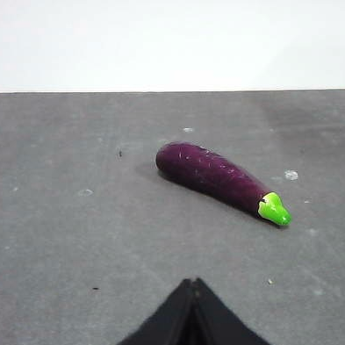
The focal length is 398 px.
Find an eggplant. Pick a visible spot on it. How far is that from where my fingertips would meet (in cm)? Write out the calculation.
Where the fingertips would meet: pixel (194, 307), depth ≈ 12.3 cm
Eggplant: pixel (220, 180), depth ≈ 39.7 cm
Ahead = object depth − fingertip depth = 39.7 − 12.3 = 27.4 cm
Right of the fingertips ≈ 2.8 cm
Down from the fingertips ≈ -6.1 cm
Straight-line distance = √(ahead² + right² + down²) = √(27.4² + 2.8² + (-6.1)²) = 28.2 cm
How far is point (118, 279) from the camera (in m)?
0.31
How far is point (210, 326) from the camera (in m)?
0.10
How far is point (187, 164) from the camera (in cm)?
42.0
